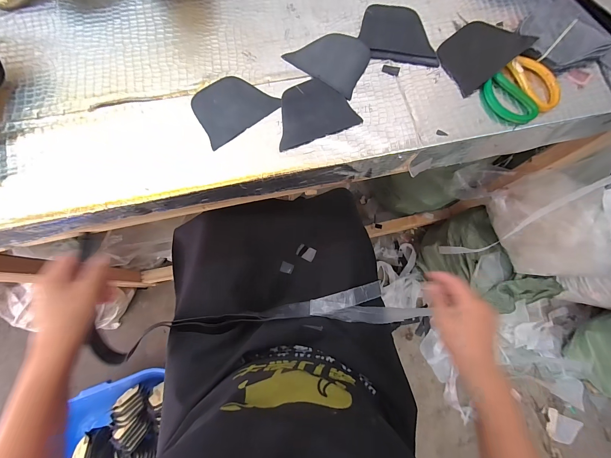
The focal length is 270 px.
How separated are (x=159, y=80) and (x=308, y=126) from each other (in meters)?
0.22

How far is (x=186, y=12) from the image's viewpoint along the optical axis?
0.42 meters

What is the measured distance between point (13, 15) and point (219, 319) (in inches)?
21.41

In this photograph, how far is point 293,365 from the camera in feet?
1.27

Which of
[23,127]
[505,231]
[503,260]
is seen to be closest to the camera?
[23,127]

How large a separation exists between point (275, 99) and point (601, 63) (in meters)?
0.49

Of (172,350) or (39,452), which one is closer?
(39,452)

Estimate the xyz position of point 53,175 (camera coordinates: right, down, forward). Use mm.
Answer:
(-331, -71, 361)

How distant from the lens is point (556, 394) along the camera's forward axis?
3.220 feet

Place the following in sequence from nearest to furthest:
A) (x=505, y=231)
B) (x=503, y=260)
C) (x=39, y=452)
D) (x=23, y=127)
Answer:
(x=39, y=452) < (x=23, y=127) < (x=505, y=231) < (x=503, y=260)

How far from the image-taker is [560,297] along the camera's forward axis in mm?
1007

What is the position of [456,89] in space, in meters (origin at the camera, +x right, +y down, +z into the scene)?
(0.217, -0.200, 0.395)

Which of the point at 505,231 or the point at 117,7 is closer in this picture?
the point at 117,7

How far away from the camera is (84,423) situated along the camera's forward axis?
34.59 inches

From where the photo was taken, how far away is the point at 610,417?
3.139 ft

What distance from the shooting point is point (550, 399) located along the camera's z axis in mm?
975

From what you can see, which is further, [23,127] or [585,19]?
[585,19]

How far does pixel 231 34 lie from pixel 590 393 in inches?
59.33

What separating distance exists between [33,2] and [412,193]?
0.88 m

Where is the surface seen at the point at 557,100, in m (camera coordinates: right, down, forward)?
(0.354, -0.181, 0.385)

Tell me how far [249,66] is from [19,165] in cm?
32.7

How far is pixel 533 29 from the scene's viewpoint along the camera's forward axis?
39.0 centimetres

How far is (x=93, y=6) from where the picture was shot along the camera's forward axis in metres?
0.41
